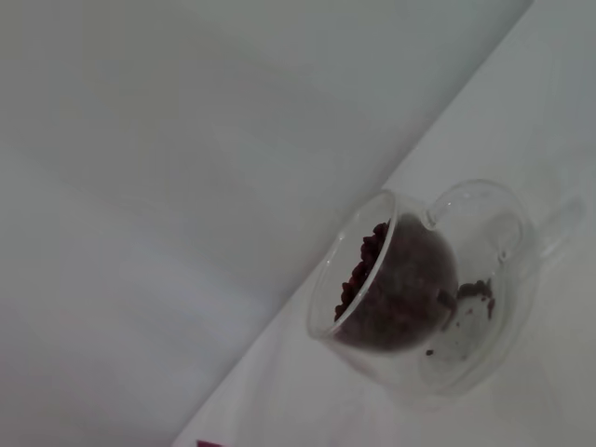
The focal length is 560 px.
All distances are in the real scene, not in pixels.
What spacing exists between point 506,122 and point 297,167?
252mm

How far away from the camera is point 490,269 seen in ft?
0.999

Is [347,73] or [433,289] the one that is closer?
[433,289]

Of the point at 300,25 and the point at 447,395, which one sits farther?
the point at 300,25

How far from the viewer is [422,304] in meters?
0.273

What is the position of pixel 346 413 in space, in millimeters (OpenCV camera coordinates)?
(28, 126, 376)

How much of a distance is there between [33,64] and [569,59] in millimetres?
483

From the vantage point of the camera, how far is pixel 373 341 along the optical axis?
0.276 m

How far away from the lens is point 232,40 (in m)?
0.515

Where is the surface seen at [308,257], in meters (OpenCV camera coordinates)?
(0.005, 0.038, 0.658)

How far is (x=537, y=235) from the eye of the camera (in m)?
0.283

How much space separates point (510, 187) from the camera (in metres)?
0.329

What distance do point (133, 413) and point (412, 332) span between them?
0.755 meters

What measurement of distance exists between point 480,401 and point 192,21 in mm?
406

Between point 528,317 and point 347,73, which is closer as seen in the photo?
point 528,317

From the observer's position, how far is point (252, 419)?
57.0 cm

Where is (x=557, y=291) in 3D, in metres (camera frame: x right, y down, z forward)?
(0.111, 0.029, 0.250)

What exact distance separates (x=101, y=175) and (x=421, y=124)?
35.4cm

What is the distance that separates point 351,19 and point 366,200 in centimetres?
18.9

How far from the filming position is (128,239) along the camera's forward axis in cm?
68.6

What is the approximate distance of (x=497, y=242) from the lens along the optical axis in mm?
309
